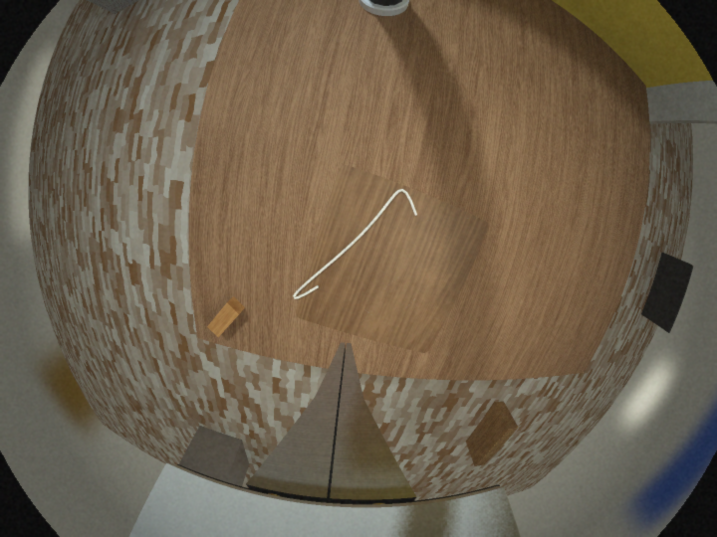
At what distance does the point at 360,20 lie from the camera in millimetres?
279

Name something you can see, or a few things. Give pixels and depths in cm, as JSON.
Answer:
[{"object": "block", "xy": [225, 316], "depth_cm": 42.0}]

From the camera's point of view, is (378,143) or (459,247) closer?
(378,143)

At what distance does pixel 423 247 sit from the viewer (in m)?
0.408

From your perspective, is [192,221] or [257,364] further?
[257,364]

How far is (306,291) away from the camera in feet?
1.421

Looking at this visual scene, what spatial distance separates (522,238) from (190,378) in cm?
235.7

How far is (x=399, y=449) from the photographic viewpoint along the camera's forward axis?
190.7 cm

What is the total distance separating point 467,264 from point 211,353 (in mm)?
1817

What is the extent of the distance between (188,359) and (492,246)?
2.121 metres

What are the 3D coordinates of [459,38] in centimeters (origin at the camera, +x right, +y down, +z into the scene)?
(18.0, -41.1, 28.4)

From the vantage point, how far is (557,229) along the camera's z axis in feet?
1.291

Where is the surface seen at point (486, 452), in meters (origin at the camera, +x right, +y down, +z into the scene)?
(1.098, 1.585, 1.535)

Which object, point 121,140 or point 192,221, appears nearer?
point 192,221

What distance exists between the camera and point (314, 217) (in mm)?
393

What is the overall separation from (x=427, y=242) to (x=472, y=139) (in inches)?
7.67

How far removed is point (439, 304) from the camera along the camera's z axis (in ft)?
1.449

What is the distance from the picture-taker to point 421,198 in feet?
1.254
